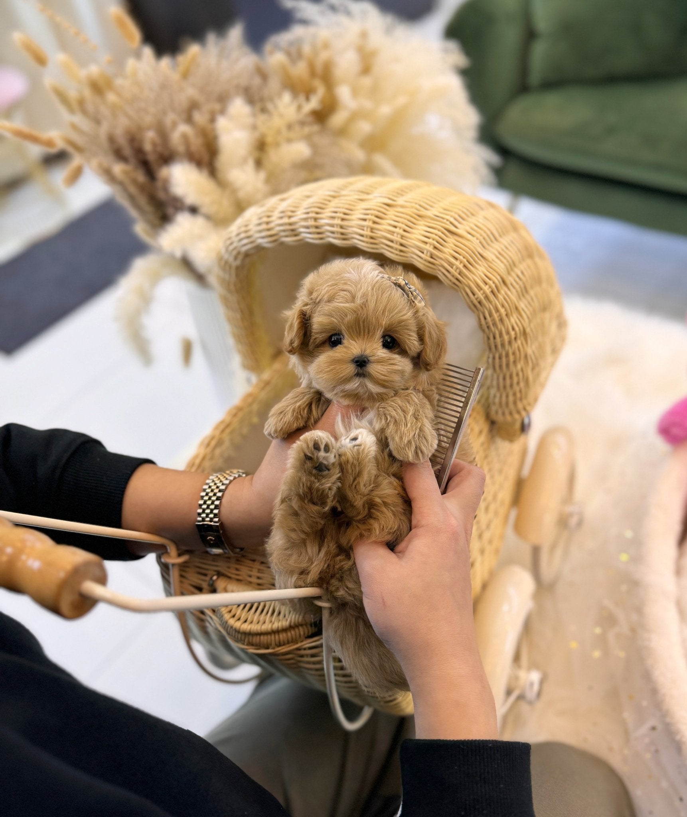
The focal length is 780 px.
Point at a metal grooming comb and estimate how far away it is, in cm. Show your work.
Pixel: (453, 415)
Endpoints: (441, 492), (462, 368)
Apparent size = √((462 − 441)² + (492 − 368)²) = 126 px
Real size ≈ 8.4 cm
Depth = focal length × real size / apparent size = 780 × 8.4 / 126 = 52.0 cm
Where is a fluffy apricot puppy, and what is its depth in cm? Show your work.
Pixel: (356, 467)
Endpoints: (359, 683), (369, 261)
Apparent size = √((369 − 359)² + (683 − 261)²) = 422 px
Real size ≈ 26.3 cm
Depth = focal length × real size / apparent size = 780 × 26.3 / 422 = 48.6 cm
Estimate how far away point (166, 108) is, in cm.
74.6
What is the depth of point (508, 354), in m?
0.568
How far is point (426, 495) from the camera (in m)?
0.473
